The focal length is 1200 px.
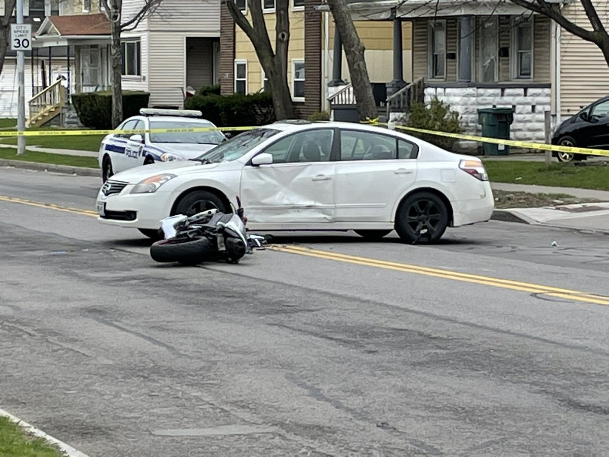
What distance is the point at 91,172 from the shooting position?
2997 cm

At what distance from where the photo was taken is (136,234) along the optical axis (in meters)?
15.6

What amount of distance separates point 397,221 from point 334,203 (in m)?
0.87

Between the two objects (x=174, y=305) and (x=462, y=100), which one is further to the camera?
(x=462, y=100)

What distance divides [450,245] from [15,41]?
22645mm

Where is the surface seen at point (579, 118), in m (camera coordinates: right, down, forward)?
(6.42, -2.56, 27.95)

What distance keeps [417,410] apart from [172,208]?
7.74 metres

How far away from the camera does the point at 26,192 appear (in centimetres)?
2305

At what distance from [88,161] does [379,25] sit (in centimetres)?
1302

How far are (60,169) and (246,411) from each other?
25295 mm

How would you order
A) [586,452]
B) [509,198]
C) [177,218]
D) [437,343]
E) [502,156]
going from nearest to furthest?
[586,452]
[437,343]
[177,218]
[509,198]
[502,156]

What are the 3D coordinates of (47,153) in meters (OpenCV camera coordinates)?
(-7.86, -2.30, 36.66)

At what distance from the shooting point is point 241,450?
6.09m

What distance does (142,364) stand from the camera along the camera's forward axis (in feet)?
26.5

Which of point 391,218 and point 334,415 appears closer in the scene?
point 334,415

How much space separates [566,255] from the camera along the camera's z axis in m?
14.5

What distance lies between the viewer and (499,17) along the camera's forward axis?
34.3 metres

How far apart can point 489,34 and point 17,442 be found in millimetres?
30256

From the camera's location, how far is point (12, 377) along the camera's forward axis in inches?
305

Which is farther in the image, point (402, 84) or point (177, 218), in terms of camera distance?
point (402, 84)

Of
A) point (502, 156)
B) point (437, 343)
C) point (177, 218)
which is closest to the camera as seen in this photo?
point (437, 343)

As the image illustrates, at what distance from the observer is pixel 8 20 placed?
164 feet

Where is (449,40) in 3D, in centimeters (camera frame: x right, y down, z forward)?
(434, -561, 3581)
